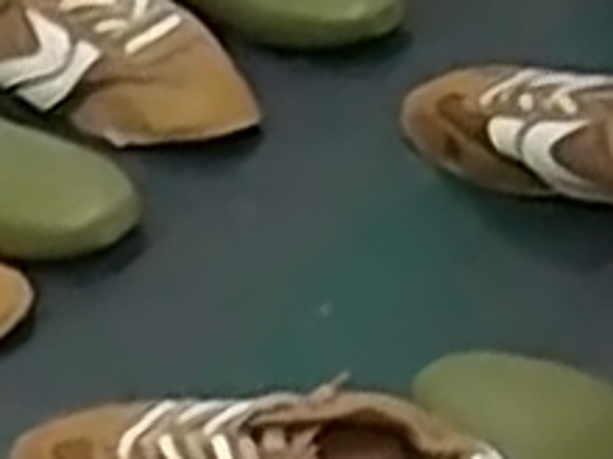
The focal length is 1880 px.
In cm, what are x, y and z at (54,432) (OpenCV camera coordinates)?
(-11.0, 8.9, 82.8)

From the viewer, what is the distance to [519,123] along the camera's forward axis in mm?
935

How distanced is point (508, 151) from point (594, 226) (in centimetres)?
5.8

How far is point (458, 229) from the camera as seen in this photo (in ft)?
3.230

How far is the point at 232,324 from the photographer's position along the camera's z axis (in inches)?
35.47

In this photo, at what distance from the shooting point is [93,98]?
107.0cm

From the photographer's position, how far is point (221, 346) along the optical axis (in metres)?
0.895

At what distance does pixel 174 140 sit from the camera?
1031 mm

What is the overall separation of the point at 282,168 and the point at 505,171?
0.524 ft

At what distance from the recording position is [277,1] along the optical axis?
44.79 inches

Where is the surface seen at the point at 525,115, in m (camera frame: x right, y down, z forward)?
(0.109, -0.057, 0.937)

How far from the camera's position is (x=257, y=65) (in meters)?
1.121

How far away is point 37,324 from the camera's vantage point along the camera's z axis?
0.938 metres

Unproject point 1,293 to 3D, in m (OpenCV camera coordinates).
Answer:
(-0.146, 0.031, 0.920)
